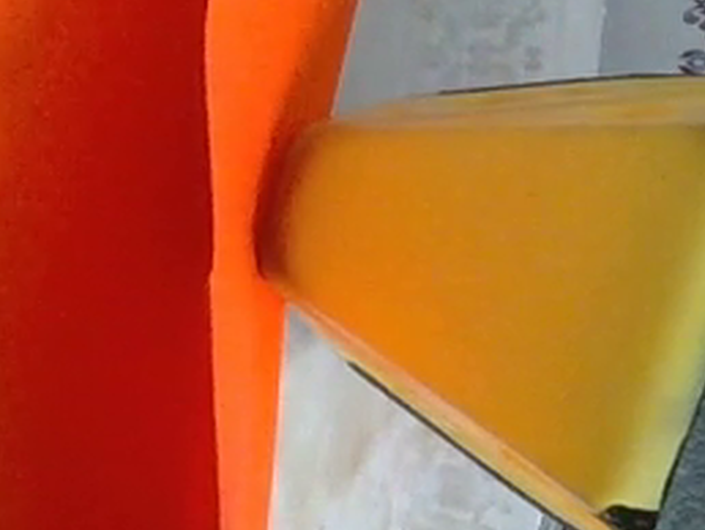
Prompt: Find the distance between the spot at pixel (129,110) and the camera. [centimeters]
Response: 8.6 cm

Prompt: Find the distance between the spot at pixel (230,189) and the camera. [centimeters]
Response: 9.4 cm

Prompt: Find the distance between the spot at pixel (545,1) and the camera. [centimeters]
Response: 35.4 cm

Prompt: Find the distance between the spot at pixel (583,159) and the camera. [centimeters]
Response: 9.0 cm

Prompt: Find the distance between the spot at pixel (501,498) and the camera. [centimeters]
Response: 38.4 cm

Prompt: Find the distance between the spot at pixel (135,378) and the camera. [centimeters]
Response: 9.0 cm

